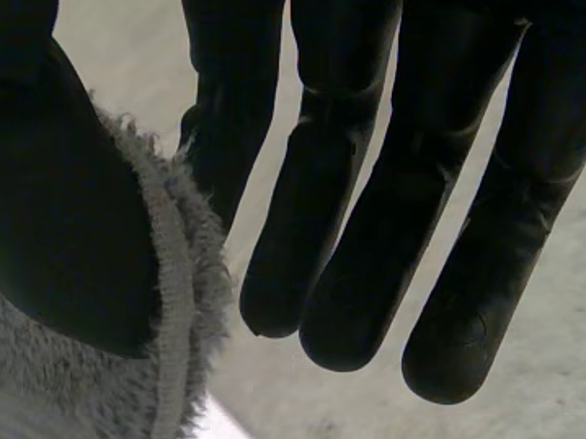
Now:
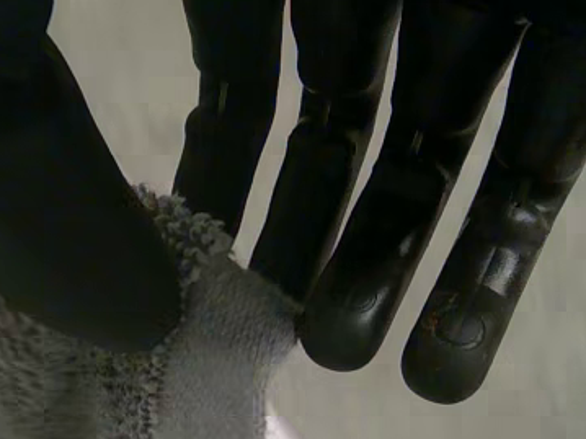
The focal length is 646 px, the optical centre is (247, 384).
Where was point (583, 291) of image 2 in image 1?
out of view
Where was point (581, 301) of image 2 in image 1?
out of view
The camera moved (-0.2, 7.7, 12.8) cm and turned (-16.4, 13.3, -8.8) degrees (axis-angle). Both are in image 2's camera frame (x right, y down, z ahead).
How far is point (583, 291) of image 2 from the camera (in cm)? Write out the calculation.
Same point in image 1: out of view, so can't triangulate
Depth by eye ≈ 53.8 cm
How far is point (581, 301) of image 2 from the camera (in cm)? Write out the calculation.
Same point in image 1: out of view, so can't triangulate
Depth by eye ≈ 54.1 cm
